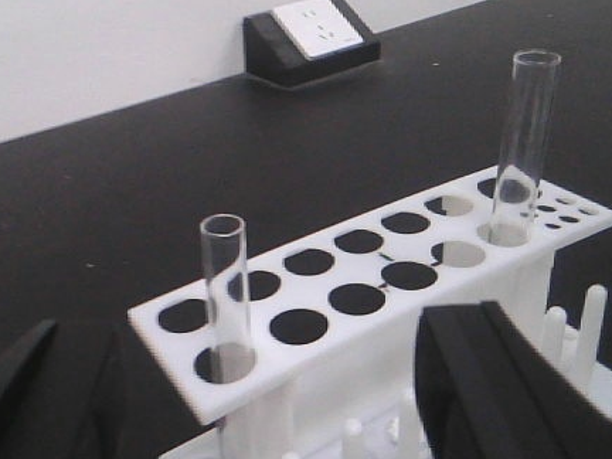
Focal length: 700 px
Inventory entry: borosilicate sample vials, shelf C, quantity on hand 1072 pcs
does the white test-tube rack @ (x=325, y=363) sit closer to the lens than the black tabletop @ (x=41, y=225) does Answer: Yep.
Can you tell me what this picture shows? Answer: A white rack with round holes holds two clear tubes on a black surface, with a power socket unit behind it and dark gripper fingers blurred in the foreground.
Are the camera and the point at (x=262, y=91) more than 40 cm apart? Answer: Yep.
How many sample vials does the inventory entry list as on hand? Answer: 1072 pcs
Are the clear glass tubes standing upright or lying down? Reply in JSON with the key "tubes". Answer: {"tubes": "upright"}
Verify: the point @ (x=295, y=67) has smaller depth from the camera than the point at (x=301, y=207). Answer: Nope.
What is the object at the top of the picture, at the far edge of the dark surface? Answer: A power socket unit
